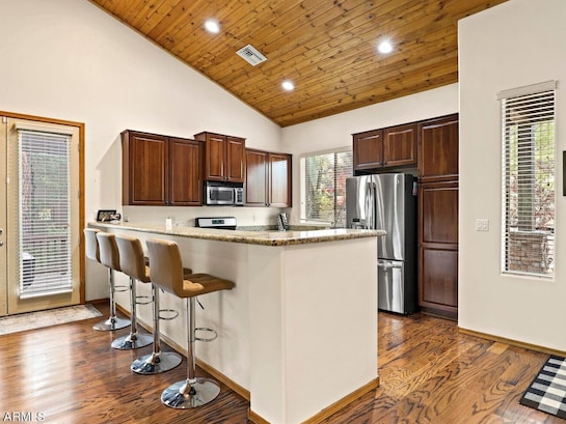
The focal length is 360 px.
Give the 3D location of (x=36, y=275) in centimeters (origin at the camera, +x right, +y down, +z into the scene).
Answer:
(-301, 78, 455)

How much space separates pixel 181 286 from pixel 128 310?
2639 millimetres

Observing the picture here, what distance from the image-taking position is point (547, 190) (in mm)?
2962

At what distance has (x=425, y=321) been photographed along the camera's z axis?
3922 mm

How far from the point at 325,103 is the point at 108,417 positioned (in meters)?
4.99

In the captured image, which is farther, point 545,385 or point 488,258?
point 488,258

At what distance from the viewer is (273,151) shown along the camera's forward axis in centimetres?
670

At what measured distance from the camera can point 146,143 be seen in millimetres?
4985

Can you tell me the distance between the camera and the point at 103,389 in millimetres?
2540

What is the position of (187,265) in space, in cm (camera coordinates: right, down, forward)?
(-78, 45, 298)

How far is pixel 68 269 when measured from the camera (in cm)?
475

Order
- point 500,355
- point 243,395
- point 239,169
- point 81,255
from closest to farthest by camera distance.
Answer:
point 243,395 → point 500,355 → point 81,255 → point 239,169

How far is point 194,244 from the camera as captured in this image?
286 cm

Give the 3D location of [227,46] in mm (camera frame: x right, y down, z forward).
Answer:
(-757, -2312, 5047)

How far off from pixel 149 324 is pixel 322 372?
89.0 inches

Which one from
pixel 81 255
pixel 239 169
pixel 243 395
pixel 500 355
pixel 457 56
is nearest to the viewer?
pixel 243 395

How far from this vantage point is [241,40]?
483 centimetres

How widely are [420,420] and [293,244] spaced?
4.30 feet

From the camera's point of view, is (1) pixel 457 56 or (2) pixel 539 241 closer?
(2) pixel 539 241

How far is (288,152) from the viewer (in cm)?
693

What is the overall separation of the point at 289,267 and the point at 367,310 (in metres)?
0.83

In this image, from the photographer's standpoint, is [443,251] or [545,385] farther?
[443,251]

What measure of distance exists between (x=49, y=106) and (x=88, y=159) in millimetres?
753
